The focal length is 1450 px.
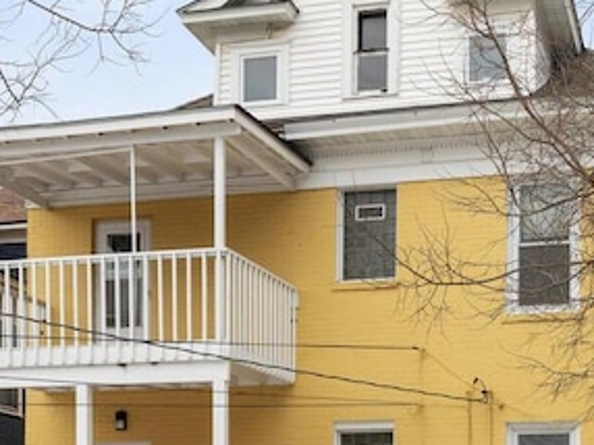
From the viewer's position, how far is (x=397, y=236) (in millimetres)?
16404

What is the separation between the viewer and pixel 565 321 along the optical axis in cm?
1376

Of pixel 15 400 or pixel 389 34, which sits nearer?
pixel 389 34

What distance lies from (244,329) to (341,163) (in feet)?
8.47

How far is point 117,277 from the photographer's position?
598 inches

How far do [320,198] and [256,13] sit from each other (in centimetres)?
260

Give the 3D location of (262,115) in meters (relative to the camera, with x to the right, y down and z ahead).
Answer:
(-0.42, -1.31, 17.85)

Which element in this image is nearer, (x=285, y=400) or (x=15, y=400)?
(x=285, y=400)

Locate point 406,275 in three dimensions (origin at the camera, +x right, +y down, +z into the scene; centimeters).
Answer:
(122, 59, 1618)

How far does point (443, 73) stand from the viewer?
1686cm

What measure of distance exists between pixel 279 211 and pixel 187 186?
46.6 inches

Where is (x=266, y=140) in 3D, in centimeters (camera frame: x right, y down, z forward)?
(-32, -88, 1564)

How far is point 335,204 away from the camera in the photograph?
54.8 feet

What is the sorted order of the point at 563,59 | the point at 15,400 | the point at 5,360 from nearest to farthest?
the point at 563,59 → the point at 5,360 → the point at 15,400

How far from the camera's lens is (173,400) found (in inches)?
671

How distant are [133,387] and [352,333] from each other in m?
2.56

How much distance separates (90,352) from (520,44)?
5877mm

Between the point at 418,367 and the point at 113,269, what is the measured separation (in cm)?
394

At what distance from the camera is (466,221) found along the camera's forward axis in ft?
52.9

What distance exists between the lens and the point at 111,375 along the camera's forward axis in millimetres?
15316

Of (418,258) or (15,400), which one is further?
(15,400)

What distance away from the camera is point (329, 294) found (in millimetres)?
16586

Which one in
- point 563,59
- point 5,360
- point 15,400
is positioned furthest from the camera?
point 15,400
